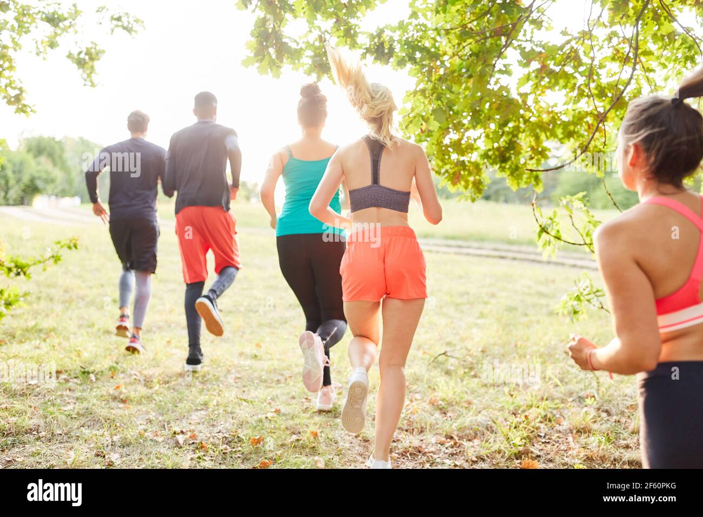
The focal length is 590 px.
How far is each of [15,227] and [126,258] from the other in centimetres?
1962

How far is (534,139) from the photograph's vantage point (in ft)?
15.6

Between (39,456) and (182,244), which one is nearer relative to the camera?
(39,456)

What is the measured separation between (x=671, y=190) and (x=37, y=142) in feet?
272

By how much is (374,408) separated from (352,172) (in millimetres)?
2889

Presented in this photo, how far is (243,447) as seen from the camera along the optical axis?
13.9 feet

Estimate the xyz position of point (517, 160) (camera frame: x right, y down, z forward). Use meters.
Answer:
(1.34, -0.80, 4.77)

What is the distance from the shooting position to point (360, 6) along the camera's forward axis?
13.7 feet

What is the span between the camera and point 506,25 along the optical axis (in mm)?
3990

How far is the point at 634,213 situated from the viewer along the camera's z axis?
1.78m

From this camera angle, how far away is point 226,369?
6469mm

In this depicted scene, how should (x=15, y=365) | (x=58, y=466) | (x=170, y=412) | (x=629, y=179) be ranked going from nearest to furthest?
(x=629, y=179) → (x=58, y=466) → (x=170, y=412) → (x=15, y=365)

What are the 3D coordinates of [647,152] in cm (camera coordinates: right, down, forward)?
(94, -34, 188)

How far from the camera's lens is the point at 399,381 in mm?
3342

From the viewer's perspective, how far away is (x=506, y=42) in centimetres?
391

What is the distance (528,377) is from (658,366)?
15.7ft

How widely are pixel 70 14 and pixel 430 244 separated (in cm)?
1857

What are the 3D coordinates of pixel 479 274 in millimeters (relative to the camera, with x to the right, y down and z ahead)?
(3393, 421, 15562)

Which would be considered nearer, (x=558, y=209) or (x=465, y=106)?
(x=465, y=106)

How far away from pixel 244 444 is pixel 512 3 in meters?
3.59
